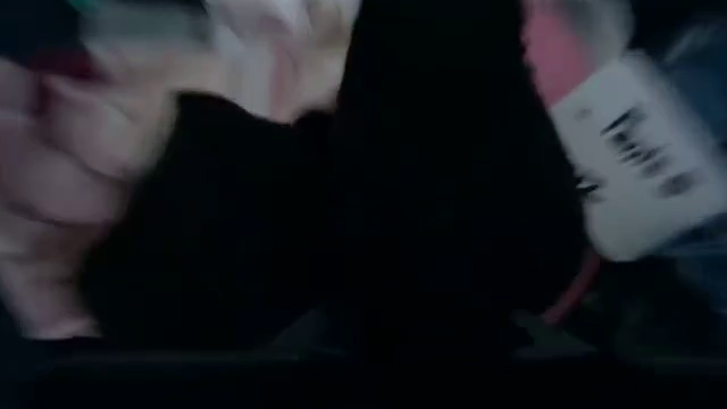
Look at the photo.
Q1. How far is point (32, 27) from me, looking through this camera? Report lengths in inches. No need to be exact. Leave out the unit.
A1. 7

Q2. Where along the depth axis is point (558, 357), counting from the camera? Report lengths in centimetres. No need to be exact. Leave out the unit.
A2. 5

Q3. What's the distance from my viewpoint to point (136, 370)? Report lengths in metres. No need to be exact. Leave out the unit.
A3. 0.04

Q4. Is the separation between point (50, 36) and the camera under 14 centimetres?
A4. Nope

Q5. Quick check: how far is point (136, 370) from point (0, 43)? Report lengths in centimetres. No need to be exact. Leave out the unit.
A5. 21

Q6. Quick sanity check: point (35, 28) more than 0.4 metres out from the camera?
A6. Nope

